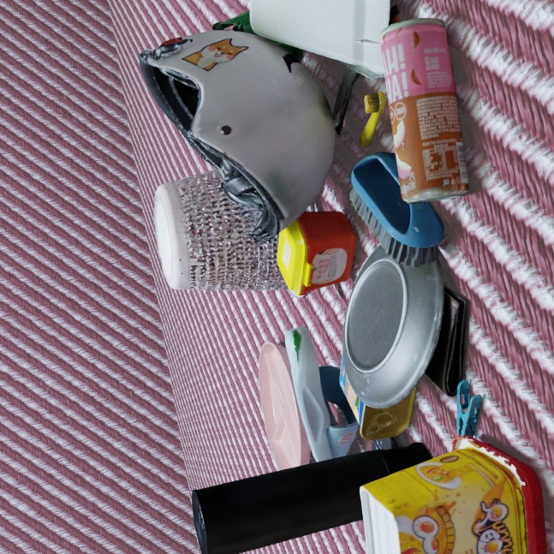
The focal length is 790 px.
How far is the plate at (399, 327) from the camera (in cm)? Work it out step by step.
Opposite edges: (407, 265), (370, 407)
True span parallel to the image plane ~ 14.3 cm
Apparent span = sqrt((407 - 370)**2 + (407 - 265)**2) = 147 px
Depth = focal length * true span / apparent span = 790 * 14.3 / 147 = 76.9 cm
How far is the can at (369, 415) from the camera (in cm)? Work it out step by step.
Opposite edges: (341, 360), (405, 430)
True span parallel to the image plane ~ 10.3 cm
Apparent span = sqrt((405 - 341)**2 + (430 - 360)**2) = 95 px
Depth = focal length * true span / apparent span = 790 * 10.3 / 95 = 85.7 cm
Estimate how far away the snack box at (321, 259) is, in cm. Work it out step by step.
Opposite edges: (305, 212), (305, 294)
True span parallel to the image plane ~ 9.9 cm
Apparent span = 294 - 212 = 82 px
Depth = focal length * true span / apparent span = 790 * 9.9 / 82 = 95.4 cm
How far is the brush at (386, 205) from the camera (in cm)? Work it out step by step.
Opposite edges: (358, 162), (432, 261)
True span parallel to the image plane ~ 11.6 cm
Apparent span = sqrt((432 - 358)**2 + (261 - 162)**2) = 124 px
Depth = focal length * true span / apparent span = 790 * 11.6 / 124 = 73.9 cm
